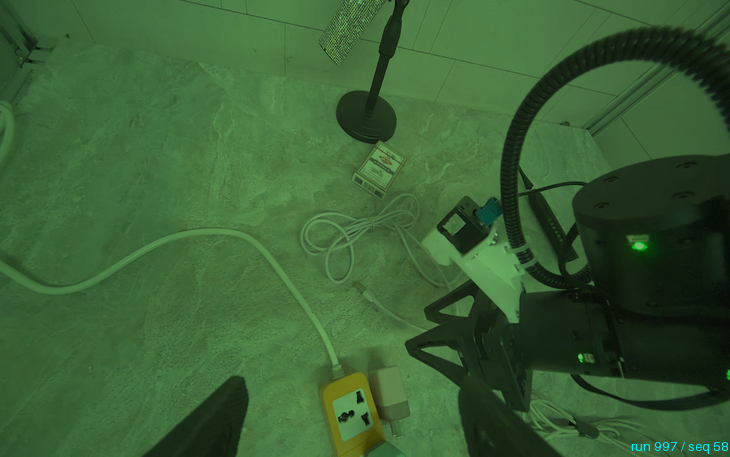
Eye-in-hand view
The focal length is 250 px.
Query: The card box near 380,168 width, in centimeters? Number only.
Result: 5.8
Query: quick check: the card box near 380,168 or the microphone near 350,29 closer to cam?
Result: microphone
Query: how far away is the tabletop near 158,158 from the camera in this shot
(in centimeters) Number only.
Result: 33.8
